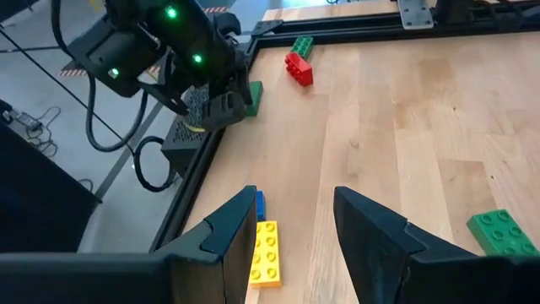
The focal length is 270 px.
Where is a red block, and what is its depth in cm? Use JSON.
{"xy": [299, 67], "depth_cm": 45.8}
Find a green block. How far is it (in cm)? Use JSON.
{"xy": [501, 237], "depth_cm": 24.7}
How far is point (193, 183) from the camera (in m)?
0.36
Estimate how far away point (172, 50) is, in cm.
32.9
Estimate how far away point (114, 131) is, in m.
1.89
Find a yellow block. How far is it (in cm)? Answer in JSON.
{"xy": [265, 278], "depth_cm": 26.6}
